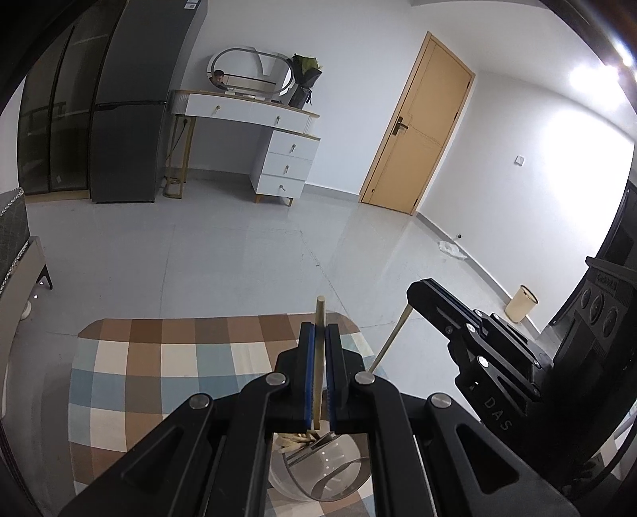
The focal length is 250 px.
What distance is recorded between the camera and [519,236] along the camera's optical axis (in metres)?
1.750

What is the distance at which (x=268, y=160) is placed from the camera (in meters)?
1.435

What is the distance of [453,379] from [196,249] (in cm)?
136.3

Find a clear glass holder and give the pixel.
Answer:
(319, 473)

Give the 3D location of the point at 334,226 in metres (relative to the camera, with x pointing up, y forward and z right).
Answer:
(0.333, 1.787, 0.126)

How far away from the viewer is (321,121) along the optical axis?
177.8 centimetres

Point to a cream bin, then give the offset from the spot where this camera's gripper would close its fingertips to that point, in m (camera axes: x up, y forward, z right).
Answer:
(522, 308), offset (-0.285, 1.404, 1.743)

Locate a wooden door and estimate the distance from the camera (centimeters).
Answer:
(422, 127), 210.2 centimeters

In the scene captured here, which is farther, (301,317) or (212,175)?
(212,175)

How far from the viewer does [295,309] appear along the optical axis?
1.002m

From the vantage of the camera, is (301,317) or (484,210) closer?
(301,317)

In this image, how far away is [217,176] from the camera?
5.775ft

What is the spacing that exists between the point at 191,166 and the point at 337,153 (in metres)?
1.274

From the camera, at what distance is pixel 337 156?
206.5cm

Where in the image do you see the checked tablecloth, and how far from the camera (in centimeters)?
[159,378], 28.8 centimeters

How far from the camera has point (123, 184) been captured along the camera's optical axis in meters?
1.056

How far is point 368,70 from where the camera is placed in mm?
1538

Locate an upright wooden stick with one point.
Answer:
[319,358]

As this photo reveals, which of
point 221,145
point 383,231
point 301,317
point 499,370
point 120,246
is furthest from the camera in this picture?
point 383,231

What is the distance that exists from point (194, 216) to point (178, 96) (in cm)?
73.6

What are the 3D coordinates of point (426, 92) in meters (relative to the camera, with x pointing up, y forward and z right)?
(1.821, 1.821, 1.109)

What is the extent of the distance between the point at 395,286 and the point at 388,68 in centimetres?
191.7
